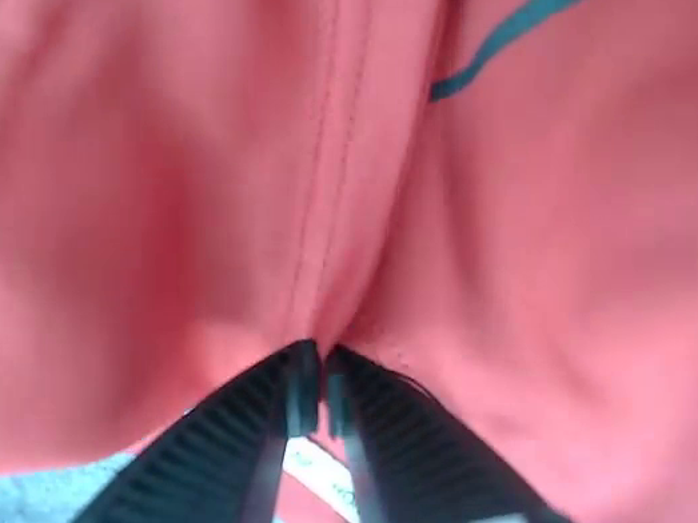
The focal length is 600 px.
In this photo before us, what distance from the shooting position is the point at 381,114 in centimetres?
11.3

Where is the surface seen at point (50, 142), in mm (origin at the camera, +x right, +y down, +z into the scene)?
(-58, -23, 117)

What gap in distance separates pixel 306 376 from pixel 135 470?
40 mm

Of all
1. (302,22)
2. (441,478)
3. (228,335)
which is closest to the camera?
(441,478)

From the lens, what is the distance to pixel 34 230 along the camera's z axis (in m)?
0.118

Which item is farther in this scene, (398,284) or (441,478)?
(398,284)

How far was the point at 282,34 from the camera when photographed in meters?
0.112

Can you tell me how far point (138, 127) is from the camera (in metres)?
0.119

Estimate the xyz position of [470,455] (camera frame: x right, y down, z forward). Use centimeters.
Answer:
(1.9, 3.0, 9.3)

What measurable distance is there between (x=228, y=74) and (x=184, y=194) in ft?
0.086

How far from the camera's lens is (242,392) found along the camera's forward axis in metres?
0.110

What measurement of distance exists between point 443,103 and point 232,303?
61mm

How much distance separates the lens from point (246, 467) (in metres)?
0.093

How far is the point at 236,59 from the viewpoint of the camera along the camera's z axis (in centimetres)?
11.4

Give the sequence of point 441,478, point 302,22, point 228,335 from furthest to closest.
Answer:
point 228,335
point 302,22
point 441,478

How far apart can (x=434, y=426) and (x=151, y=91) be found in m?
0.082

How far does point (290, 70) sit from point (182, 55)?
2.1 cm

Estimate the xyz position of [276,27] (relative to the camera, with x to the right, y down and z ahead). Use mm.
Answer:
(-13, -44, 112)

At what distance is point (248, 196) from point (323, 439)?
2.24 inches

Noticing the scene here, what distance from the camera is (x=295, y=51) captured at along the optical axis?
113 mm

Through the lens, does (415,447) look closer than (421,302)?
Yes

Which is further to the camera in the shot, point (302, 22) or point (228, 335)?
point (228, 335)

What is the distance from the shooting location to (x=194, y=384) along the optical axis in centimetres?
13.7
